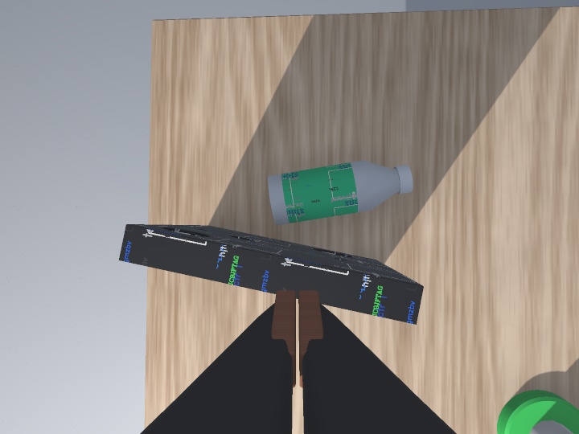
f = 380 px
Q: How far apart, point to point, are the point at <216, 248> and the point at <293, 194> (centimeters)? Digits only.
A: 15.2
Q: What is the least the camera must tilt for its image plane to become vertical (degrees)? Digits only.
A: 86
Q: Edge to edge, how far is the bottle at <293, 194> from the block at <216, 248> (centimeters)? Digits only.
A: 1.7
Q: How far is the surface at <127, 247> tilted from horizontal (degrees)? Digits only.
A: 0
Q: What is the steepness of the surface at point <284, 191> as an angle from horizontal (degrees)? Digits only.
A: 11
